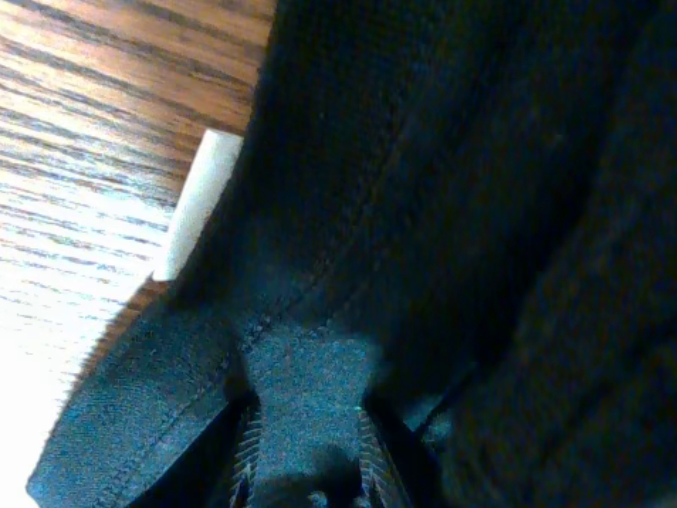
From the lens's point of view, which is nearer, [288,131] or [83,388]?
[288,131]

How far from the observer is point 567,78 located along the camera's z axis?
0.209 ft

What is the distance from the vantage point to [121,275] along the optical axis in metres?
0.076

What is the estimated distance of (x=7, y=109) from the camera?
61 mm

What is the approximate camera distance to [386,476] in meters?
0.068

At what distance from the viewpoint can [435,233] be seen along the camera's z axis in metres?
0.074

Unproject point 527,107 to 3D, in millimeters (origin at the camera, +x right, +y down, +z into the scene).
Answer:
(26, -20, 65)

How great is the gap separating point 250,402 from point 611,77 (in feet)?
0.261

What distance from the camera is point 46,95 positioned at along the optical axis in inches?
2.37

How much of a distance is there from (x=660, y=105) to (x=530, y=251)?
0.026 metres

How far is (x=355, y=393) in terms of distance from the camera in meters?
0.090

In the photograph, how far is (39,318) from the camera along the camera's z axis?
8.1 centimetres

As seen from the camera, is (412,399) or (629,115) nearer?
(629,115)

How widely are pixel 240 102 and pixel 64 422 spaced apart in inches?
3.11

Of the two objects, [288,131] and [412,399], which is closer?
[288,131]

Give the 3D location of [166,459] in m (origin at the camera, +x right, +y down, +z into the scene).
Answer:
(-0.037, 0.044, 0.096)

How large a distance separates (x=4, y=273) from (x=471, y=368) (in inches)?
3.37

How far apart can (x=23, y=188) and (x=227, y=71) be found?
0.121 ft

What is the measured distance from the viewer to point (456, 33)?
5.8 cm

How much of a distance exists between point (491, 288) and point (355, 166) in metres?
0.033

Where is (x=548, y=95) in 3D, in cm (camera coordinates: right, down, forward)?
(2.9, -2.2, 6.5)
